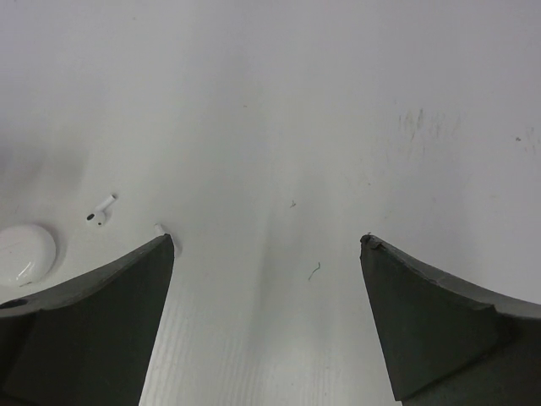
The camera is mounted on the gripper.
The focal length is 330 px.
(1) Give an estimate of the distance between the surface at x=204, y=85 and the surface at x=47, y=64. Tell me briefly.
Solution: approx 15.9 centimetres
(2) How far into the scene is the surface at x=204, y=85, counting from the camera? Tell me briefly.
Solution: Maybe 32.0 centimetres.
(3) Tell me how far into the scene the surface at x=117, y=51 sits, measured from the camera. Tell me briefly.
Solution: 33.0 centimetres.
